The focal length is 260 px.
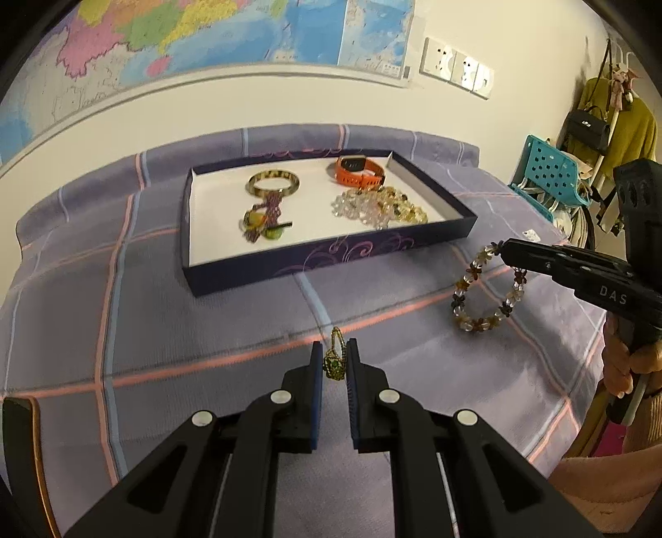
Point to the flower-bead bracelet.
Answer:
(488, 290)

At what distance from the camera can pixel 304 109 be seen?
1.138 ft

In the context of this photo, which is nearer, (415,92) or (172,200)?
(172,200)

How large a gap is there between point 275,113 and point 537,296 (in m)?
0.453

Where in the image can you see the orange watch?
(359,169)

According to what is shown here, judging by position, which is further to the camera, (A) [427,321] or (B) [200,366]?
(A) [427,321]

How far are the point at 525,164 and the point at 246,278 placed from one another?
1.019 metres

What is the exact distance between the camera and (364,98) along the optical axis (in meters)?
0.366

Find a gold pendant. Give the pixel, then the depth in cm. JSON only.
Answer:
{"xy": [334, 364], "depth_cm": 12.2}

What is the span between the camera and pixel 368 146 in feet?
1.375

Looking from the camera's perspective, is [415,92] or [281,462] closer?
[281,462]

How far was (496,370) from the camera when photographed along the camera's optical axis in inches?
6.33

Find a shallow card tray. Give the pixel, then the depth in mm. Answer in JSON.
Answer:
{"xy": [331, 259], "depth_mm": 205}

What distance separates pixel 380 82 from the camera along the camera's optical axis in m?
0.347

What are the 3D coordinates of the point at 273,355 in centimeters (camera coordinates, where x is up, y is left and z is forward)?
(-4.4, 3.7, 15.3)

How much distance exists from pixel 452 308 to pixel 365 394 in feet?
0.475

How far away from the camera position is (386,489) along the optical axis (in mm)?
105

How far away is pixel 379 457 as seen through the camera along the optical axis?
11.8 cm

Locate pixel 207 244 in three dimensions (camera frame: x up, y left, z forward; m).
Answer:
(0.038, 0.113, 0.209)

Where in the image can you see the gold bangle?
(273, 183)

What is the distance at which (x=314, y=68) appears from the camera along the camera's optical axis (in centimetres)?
29.4

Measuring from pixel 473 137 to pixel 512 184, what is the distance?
0.385m
